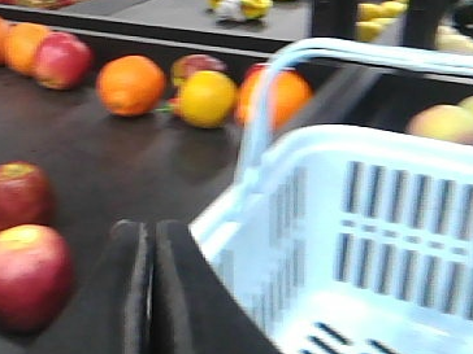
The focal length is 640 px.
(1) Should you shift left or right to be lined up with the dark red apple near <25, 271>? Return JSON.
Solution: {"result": "left"}
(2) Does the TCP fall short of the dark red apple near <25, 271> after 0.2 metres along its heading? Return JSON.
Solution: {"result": true}
